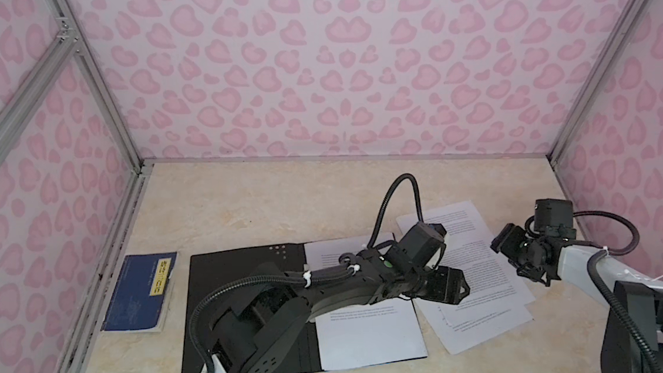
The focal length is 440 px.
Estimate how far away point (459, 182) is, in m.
1.199
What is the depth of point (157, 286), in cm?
97.0
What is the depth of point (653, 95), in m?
0.915
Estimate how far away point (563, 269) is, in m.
0.678
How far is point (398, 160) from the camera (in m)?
1.235
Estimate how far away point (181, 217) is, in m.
1.119
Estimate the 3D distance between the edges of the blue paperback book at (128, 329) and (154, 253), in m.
0.176
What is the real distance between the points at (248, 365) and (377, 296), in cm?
24.2
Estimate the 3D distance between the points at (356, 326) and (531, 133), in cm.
73.2
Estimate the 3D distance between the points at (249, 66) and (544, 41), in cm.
68.3
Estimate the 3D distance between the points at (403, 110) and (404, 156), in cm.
15.7
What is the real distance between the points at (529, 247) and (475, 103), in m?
0.459
